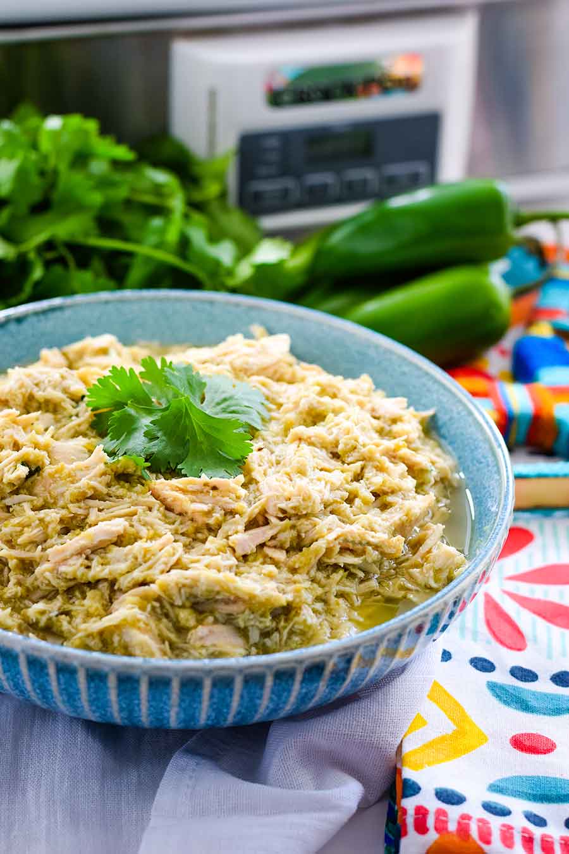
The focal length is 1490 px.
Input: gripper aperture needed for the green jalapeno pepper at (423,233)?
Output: 3.1 centimetres
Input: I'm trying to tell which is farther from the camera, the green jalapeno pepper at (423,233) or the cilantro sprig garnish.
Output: The green jalapeno pepper
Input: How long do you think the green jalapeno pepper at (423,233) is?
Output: 9.8 centimetres
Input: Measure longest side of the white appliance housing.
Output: 12.5 centimetres
